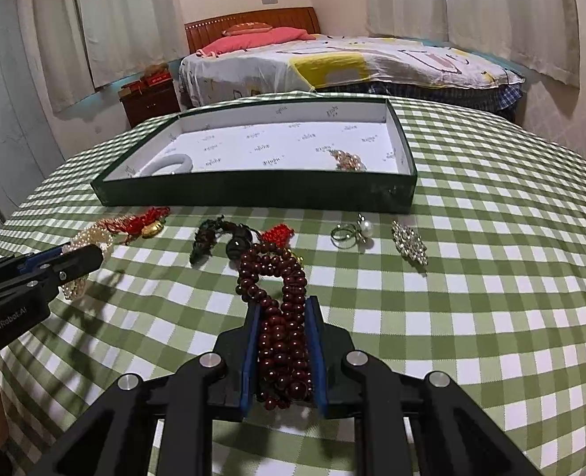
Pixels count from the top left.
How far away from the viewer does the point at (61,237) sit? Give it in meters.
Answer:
0.241m
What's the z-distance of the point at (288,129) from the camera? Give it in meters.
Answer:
0.349m
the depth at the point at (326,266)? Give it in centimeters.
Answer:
17.2cm
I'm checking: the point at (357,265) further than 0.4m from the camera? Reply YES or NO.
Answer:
NO
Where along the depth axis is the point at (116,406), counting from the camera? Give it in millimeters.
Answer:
49mm
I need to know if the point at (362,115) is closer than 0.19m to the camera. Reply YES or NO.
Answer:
NO
